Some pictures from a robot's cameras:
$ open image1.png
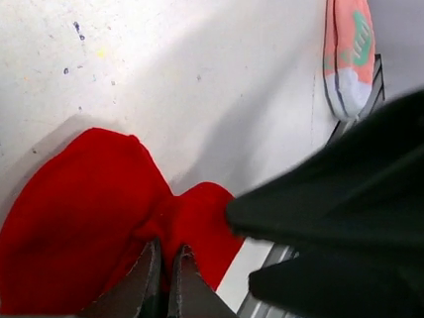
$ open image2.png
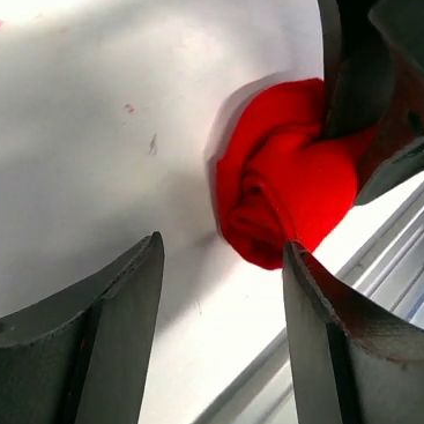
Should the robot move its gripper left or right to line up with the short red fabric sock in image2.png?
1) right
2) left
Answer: 1)
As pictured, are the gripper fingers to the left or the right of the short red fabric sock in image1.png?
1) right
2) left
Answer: 1)
